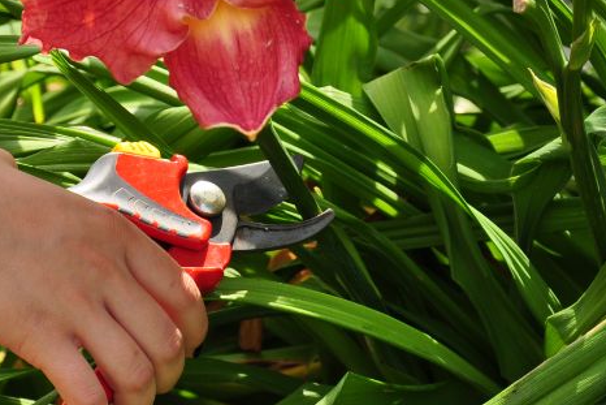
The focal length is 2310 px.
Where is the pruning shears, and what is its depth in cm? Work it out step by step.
Location: (195, 214)
Endpoints: (73, 192), (329, 216)
Size in pixels = √((329 − 73)² + (216 − 192)²) = 257 px
True size ≈ 9.3 cm
Depth = focal length × true size ÷ size in pixels = 2310 × 9.3 ÷ 257 = 83.6 cm
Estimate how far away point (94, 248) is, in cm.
80.3
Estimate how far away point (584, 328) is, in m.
0.85
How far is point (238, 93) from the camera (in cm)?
78.2
